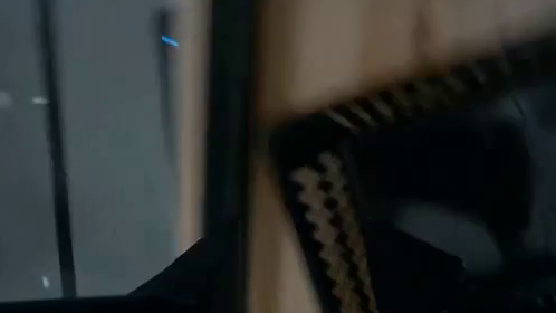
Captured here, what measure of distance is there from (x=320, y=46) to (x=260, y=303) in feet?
0.40

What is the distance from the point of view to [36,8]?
3.843ft

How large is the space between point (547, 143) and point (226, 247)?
0.386ft

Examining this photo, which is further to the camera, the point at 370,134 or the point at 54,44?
the point at 54,44

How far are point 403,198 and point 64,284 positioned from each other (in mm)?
1519

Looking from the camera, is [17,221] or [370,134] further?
[17,221]

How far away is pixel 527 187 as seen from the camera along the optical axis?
0.419 ft

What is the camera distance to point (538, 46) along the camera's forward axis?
4.84 inches

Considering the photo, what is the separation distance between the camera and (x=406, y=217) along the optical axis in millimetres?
142

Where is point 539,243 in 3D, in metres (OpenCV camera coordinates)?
(0.098, 0.032, 0.129)

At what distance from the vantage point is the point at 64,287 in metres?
1.33

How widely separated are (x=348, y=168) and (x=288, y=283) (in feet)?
0.21

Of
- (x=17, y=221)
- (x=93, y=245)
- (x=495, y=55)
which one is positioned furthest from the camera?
(x=17, y=221)

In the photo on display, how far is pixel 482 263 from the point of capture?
0.14 metres

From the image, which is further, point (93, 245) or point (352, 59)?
point (93, 245)

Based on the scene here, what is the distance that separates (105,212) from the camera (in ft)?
3.94

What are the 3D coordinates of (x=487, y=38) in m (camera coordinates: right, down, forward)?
(0.076, -0.043, 0.130)

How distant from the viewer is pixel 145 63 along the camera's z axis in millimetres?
1048

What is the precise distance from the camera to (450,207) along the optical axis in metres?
0.14

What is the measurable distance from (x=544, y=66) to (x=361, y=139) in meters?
0.07

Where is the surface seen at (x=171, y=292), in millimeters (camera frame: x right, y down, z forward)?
(-18, 23, 61)

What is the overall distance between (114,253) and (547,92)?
4.322ft

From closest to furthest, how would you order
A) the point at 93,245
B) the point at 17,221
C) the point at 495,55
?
the point at 495,55, the point at 93,245, the point at 17,221
